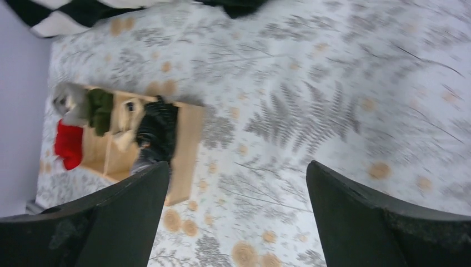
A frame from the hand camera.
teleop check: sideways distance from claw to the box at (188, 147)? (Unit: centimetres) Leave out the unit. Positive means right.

-7.7

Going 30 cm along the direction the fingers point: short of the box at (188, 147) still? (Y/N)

N.

